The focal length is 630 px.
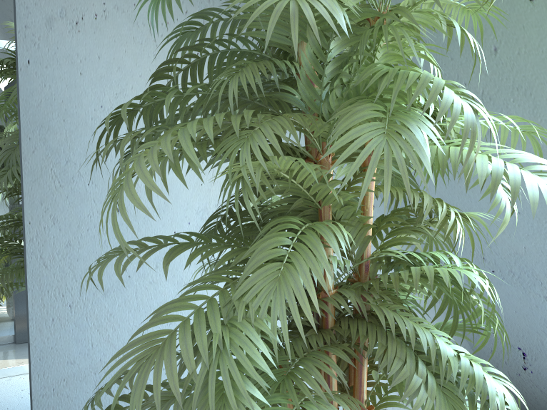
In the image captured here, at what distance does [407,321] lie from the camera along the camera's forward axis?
1.10 metres

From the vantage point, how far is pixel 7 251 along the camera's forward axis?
6.40 ft

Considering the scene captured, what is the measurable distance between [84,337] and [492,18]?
5.14ft

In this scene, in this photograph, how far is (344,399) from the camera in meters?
1.04

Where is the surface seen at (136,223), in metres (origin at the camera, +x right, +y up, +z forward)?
(-0.46, -0.06, 2.15)

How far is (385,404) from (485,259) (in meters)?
1.32

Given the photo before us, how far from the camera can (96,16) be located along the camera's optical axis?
207 cm

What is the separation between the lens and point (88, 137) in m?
2.06

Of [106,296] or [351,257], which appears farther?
[106,296]

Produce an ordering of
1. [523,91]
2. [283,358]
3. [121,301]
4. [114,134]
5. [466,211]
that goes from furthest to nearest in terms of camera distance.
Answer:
[466,211] > [121,301] > [523,91] > [114,134] > [283,358]

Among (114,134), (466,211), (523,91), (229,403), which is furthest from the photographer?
(466,211)

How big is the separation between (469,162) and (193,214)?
4.69ft

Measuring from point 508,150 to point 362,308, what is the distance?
0.39m

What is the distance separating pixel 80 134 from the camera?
6.72ft

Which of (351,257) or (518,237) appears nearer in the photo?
(351,257)

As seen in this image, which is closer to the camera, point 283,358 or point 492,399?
point 492,399

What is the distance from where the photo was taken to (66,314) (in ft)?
6.65

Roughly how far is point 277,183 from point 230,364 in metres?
0.34

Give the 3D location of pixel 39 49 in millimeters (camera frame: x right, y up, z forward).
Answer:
(-717, 478, 1983)

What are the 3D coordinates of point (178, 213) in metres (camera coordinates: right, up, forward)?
(-0.33, -0.03, 2.22)

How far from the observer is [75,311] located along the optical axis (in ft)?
6.69

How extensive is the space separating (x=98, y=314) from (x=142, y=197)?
409 mm

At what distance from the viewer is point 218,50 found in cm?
132
